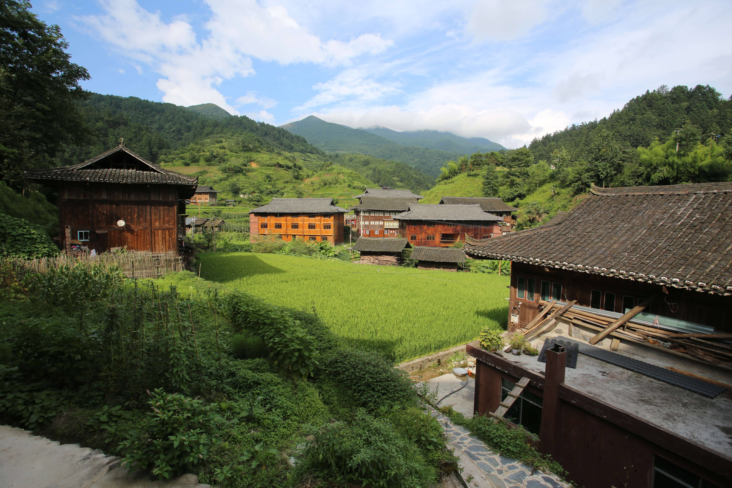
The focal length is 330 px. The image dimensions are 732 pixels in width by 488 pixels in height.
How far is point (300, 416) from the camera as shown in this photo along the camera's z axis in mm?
5328

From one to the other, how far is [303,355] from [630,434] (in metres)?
5.41

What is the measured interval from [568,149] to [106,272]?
7853cm

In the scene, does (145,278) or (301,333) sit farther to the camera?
(145,278)

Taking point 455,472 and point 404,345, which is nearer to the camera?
point 455,472

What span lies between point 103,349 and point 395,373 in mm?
4843

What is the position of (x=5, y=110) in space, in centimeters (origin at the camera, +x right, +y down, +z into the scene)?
(-1748, -649, 1598)

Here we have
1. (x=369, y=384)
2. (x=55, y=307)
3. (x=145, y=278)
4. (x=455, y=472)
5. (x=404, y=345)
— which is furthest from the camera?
(x=145, y=278)

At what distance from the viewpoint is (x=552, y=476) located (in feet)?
17.2

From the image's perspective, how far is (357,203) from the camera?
182 feet

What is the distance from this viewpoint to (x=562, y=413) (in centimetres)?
566

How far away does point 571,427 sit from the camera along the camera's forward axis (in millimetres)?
5504

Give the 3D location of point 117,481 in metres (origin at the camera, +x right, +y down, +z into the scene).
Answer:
(-2.42, 2.31, 3.20)

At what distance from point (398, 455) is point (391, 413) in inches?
68.0

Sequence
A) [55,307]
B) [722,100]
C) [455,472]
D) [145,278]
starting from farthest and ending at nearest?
[722,100] > [145,278] > [55,307] > [455,472]

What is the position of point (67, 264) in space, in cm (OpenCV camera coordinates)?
(-941, 64, 1037)

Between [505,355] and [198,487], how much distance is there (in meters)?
6.44

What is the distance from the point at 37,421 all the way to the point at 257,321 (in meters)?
4.11

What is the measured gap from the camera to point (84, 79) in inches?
777

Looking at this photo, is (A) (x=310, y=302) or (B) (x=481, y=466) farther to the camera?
(A) (x=310, y=302)

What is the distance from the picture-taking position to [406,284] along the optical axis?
71.8 ft

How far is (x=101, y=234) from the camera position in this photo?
14.2 meters

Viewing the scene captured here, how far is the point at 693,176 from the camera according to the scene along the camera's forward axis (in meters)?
29.3
